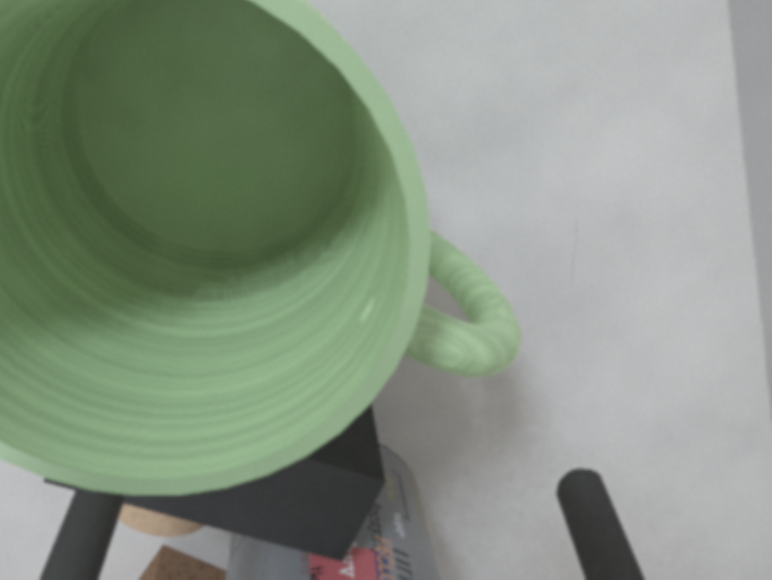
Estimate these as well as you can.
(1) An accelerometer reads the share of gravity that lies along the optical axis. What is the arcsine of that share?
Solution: around 65°
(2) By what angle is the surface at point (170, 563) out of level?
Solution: around 90°
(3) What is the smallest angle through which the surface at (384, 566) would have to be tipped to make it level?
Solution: around 90°
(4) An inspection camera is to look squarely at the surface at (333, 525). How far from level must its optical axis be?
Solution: around 90°
